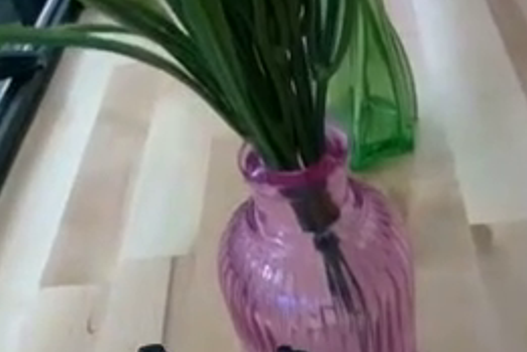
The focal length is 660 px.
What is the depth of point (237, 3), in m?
0.150
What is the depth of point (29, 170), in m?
0.434
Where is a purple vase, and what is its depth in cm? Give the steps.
Pixel: (315, 261)
Edge pixels: (224, 294), (410, 265)
Span in the image = sqrt((410 - 224)**2 + (294 - 265)**2) = 188 px
Physical span ~ 5.7 cm
Depth = focal length * physical span / span in the image = 660 * 5.7 / 188 = 20.0 cm
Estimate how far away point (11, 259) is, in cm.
37.7
